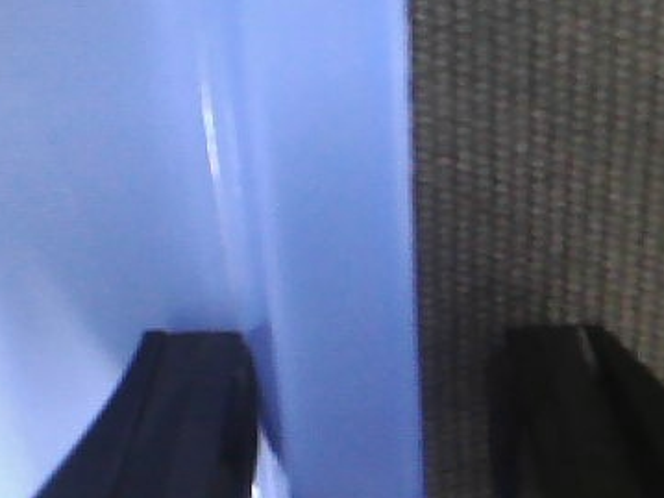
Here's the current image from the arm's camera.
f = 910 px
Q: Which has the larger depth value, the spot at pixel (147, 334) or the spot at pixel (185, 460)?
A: the spot at pixel (147, 334)
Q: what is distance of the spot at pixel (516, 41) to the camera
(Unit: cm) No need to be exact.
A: approximately 11 cm
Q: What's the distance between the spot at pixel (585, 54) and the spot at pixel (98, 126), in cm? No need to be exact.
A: approximately 6 cm
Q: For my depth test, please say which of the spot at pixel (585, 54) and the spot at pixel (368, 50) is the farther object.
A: the spot at pixel (585, 54)
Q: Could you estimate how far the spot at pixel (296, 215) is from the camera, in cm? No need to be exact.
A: approximately 9 cm
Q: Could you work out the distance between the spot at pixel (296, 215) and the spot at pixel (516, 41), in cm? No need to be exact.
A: approximately 4 cm
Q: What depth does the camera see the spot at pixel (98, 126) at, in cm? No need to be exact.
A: approximately 11 cm
